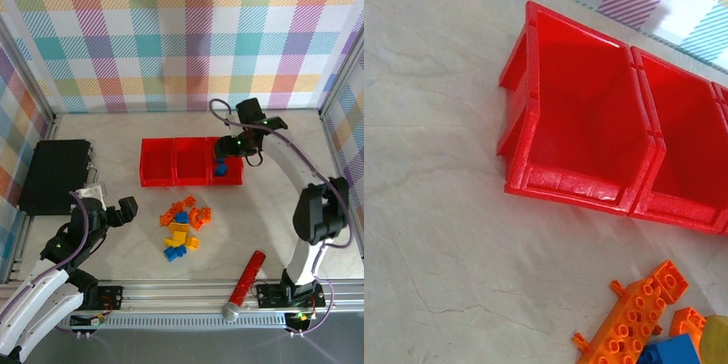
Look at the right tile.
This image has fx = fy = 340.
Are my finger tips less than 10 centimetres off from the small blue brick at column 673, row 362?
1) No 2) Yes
1
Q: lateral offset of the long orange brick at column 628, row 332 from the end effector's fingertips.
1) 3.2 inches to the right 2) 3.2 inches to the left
1
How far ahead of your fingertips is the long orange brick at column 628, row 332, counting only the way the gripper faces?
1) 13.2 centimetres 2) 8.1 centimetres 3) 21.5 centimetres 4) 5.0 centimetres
1
